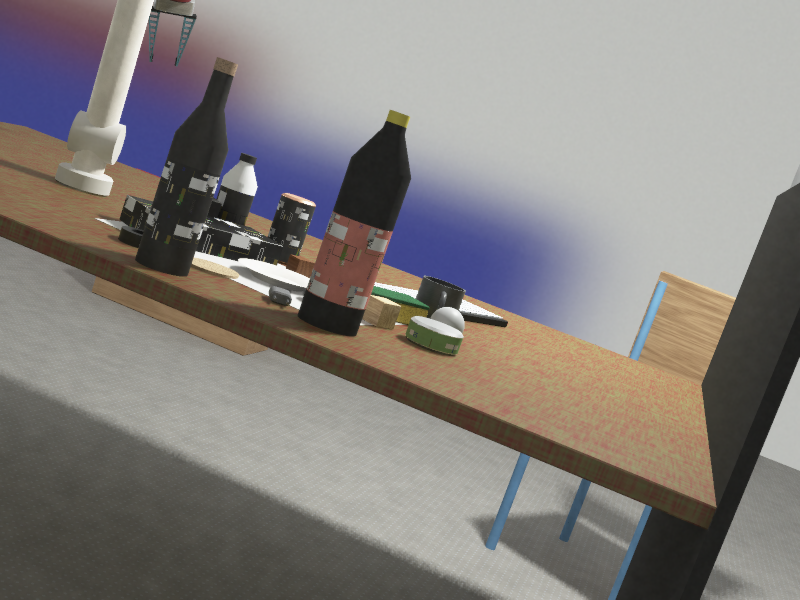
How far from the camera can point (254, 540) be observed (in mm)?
2337

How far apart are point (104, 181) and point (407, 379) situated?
894 millimetres

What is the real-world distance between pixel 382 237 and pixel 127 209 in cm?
52.8

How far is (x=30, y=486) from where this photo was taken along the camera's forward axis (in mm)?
2211

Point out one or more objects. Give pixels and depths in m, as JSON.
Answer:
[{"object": "block", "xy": [381, 312], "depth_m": 1.589}, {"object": "plate", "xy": [277, 274], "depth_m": 1.720}]

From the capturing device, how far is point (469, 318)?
2.000 meters

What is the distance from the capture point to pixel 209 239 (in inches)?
67.11

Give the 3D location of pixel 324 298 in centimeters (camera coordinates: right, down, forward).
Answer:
(-10.3, -0.2, 142.3)

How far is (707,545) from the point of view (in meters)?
1.200

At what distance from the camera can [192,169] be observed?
1412mm

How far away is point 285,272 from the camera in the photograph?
1733 millimetres

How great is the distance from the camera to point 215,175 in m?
1.435

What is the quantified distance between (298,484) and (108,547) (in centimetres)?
78.6

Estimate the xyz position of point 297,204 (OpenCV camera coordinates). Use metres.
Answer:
(-0.185, -0.172, 1.879)

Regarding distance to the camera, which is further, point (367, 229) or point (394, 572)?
point (394, 572)

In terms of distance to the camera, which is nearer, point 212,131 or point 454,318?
point 212,131

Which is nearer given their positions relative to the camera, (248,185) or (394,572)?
(248,185)

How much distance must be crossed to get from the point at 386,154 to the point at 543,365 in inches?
22.31
